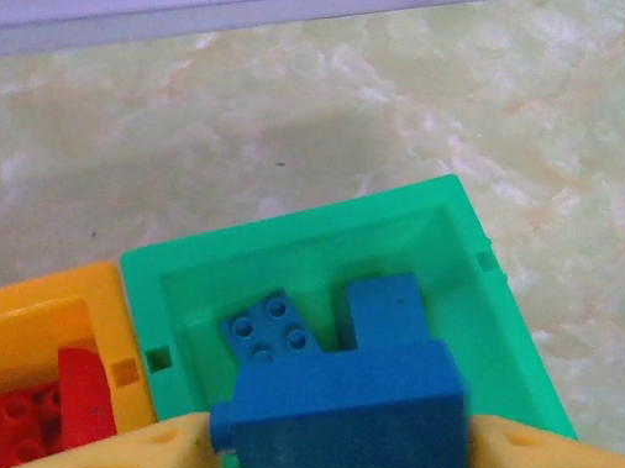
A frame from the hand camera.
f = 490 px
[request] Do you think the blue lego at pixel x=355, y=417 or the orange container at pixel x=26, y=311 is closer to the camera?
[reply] the blue lego
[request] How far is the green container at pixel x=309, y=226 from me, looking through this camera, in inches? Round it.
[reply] 6in
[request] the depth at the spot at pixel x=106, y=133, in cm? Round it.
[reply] 25cm
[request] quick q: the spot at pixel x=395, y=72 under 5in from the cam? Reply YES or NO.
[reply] NO
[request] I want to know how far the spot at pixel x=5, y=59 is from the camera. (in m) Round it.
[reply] 0.26m
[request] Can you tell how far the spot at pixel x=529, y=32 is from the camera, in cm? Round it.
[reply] 32cm
